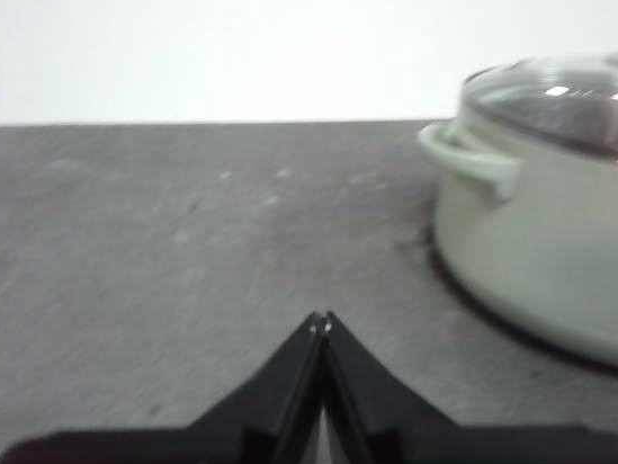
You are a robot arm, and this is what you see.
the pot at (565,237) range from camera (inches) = 11
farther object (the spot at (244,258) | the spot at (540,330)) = spot at (244,258)
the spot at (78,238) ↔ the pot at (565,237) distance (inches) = 15
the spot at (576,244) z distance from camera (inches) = 11
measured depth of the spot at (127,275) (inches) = 15
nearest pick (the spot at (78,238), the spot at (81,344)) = spot at (81,344)
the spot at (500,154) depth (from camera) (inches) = 11
